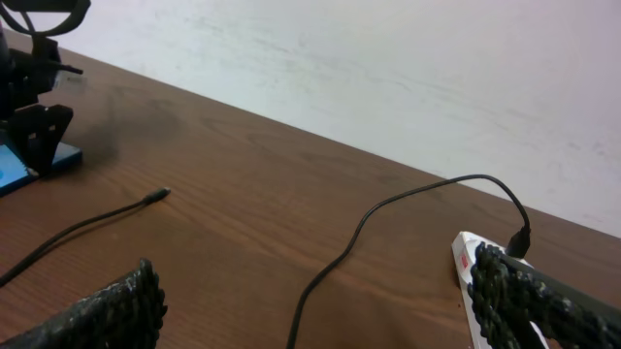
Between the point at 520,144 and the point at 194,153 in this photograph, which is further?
the point at 520,144

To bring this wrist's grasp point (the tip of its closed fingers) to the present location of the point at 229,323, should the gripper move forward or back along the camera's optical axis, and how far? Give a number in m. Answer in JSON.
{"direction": "forward", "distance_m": 0.162}

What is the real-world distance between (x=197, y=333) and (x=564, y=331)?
0.806 ft

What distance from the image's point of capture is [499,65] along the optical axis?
1.636ft

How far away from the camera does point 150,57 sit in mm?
648

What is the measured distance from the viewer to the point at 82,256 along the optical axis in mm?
278

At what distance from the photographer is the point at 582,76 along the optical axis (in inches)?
18.67

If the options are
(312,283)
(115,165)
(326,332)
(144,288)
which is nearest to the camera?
(144,288)

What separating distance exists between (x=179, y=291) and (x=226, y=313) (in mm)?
46

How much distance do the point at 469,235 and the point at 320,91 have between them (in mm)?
342

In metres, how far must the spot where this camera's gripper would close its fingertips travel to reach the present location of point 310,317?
0.206

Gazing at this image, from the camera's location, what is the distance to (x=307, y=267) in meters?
0.328

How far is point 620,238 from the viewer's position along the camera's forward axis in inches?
21.66

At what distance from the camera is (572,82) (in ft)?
1.579

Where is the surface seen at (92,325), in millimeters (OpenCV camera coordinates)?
(-47, 34, 69)

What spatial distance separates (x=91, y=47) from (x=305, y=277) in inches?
27.84

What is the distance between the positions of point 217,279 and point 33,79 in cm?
27.1

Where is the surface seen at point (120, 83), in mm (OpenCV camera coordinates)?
(-370, -177, 619)

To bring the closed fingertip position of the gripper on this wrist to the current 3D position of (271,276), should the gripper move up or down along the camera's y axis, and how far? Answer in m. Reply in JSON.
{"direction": "down", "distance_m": 0.066}

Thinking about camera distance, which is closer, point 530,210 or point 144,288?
point 144,288

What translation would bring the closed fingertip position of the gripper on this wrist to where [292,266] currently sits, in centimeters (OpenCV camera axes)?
(-1.5, 6.1, 23.0)

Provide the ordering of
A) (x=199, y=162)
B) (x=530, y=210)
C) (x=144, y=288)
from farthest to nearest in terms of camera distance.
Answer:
(x=530, y=210) > (x=199, y=162) > (x=144, y=288)

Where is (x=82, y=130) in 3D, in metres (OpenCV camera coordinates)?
(-0.326, -0.062, 0.452)

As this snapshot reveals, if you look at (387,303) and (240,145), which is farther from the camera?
(240,145)

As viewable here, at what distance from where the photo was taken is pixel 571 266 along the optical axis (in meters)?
0.438

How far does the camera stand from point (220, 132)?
0.545m

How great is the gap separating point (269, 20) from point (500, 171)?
0.492 m
